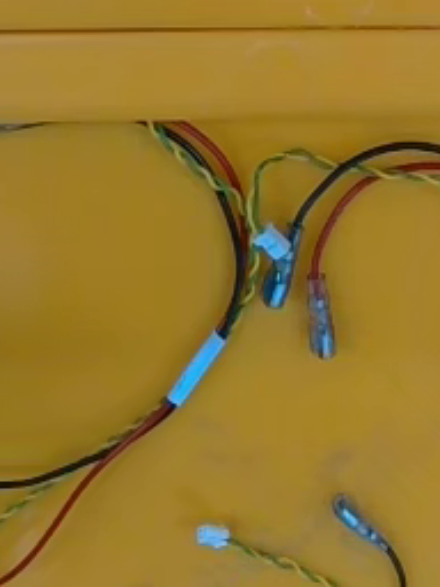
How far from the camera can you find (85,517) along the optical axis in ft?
0.894

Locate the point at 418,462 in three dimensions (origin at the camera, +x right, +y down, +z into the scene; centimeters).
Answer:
(5.6, 4.7, 25.6)

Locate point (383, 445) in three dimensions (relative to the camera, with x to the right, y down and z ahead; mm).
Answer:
(46, 42, 254)

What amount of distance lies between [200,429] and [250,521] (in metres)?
0.034

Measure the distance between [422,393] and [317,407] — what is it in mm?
29

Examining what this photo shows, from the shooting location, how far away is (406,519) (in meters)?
0.265

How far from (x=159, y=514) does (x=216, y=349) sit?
60 millimetres

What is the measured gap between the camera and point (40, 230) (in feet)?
0.766

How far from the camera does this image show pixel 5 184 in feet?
0.751

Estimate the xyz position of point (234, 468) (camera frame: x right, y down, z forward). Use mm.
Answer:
(5, 49, 261)

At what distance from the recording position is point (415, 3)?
0.140 m

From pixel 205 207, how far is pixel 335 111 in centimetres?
8.1

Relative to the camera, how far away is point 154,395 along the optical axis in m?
0.252

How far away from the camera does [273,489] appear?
263mm

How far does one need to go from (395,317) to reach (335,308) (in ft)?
0.052

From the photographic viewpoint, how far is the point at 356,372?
0.801ft

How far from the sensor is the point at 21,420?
259mm
